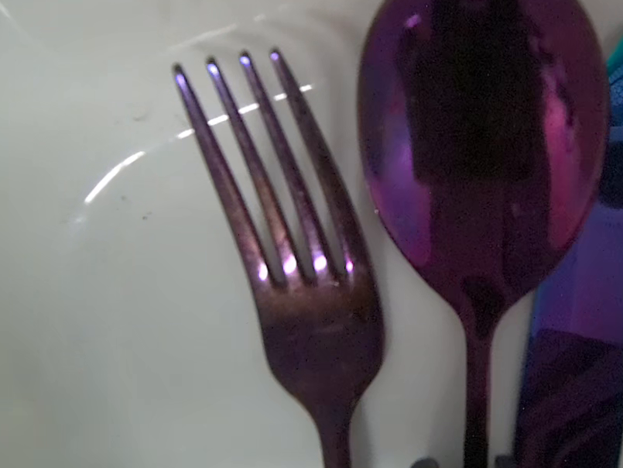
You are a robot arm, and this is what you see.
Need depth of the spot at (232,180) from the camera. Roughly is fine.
0.11 m
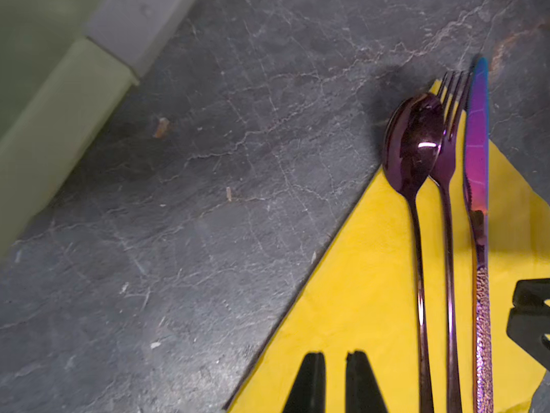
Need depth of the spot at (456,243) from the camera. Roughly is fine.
0.20 m
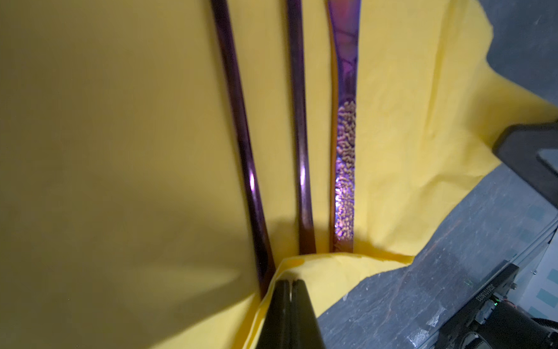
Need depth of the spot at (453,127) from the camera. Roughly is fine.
0.11 m
